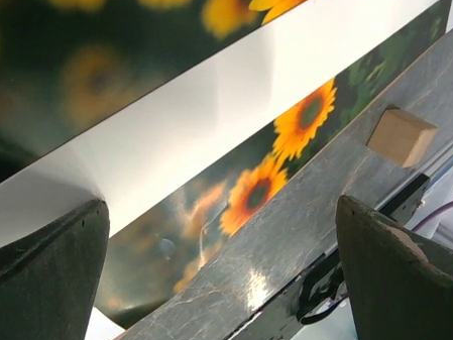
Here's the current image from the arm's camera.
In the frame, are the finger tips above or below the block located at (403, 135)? The finger tips appear below the block located at (403, 135) in the frame.
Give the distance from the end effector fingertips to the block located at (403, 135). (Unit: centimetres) Looks like 18.7 centimetres.
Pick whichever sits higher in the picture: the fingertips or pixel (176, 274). The fingertips are higher in the picture.
